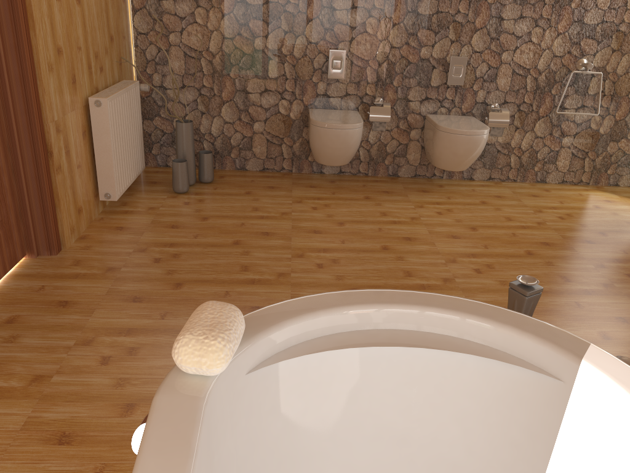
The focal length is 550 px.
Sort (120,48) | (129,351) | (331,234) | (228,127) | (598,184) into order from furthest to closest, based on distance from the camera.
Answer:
(598,184) → (228,127) → (120,48) → (331,234) → (129,351)

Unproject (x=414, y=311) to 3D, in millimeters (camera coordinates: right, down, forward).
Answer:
(209, 157, 1148)

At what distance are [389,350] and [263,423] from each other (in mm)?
306

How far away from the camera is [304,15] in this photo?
3799 mm

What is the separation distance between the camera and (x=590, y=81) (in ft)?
13.3

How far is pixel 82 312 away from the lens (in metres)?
2.31

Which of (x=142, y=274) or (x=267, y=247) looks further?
(x=267, y=247)

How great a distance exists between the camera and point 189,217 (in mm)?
3336

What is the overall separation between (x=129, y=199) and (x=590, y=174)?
3.51m

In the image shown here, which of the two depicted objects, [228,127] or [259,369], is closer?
[259,369]

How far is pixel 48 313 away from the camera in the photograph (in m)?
2.29

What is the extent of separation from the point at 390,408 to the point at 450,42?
3.32m

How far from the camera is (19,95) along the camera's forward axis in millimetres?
2445

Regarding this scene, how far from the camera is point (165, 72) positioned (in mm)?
3923

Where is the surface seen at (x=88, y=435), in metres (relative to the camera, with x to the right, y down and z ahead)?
(-0.70, 0.61, 1.69)

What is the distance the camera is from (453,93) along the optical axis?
4052 mm

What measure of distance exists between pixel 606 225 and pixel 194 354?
3467mm

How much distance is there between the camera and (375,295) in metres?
1.18

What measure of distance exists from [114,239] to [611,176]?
3.76 m

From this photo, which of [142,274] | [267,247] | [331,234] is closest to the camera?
[142,274]

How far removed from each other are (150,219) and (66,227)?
54 centimetres

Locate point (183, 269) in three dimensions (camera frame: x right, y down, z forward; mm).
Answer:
(-653, 164, 2711)
